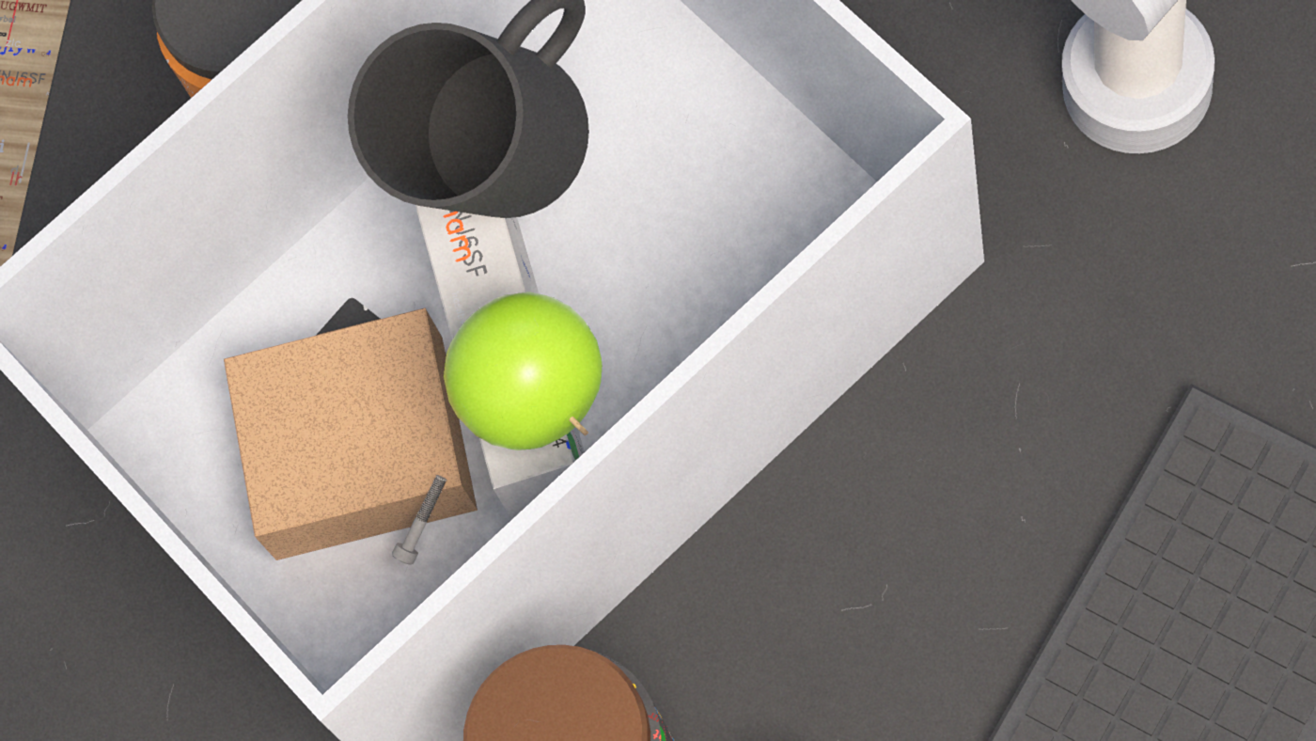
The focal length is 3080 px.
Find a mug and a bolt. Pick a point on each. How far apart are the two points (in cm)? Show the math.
Mug: pixel (464, 116), depth ~ 143.5 cm
Bolt: pixel (419, 523), depth ~ 144.1 cm
Offset across the image ~ 19.1 cm
Depth offset = 144.1 - 143.5 = 0.6 cm
Total distance = sqrt(offset across the image**2 + depth offset**2) = sqrt(19.1**2 + 0.6**2) = 19.1 cm
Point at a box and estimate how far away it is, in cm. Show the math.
Location: (347, 433)
Opposite edges: (322, 334), (373, 535)
Size in pixels = sqrt((373 - 322)**2 + (535 - 334)**2) = 207 px
True size ~ 10.0 cm
Depth = focal length * true size / size in pixels = 3080 * 10.0 / 207 = 148.8 cm
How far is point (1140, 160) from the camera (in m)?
1.502
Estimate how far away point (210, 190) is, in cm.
144.5
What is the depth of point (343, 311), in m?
1.528
